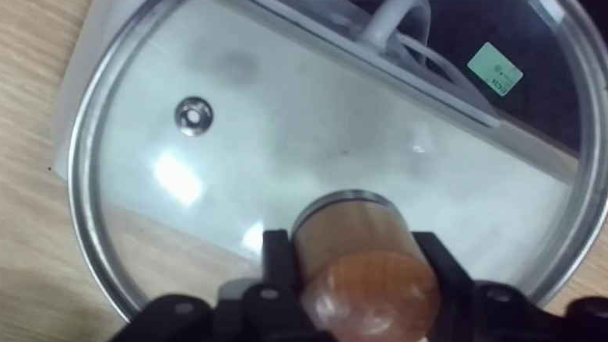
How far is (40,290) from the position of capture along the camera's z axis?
10.88 inches

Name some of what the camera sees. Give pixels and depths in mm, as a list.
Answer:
- wooden knob [371,297]: 134 mm

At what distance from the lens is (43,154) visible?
0.798ft

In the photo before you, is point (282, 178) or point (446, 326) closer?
point (446, 326)

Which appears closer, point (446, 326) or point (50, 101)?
point (446, 326)

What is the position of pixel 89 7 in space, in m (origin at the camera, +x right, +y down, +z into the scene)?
(-0.084, -0.064, 0.220)

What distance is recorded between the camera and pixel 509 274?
0.214m

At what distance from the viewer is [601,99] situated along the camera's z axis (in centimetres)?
18.0

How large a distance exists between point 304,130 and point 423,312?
0.245ft

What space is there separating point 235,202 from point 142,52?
0.059 meters

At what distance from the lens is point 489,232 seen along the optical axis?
0.210 metres

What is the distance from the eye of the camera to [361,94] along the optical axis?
0.614 ft

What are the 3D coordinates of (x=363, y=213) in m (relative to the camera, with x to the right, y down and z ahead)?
(0.016, 0.012, 0.155)

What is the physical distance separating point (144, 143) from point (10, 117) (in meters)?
0.089

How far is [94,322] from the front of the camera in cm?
29.0

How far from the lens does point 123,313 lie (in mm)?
200

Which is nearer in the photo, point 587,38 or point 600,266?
point 587,38

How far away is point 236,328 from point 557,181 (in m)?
0.136
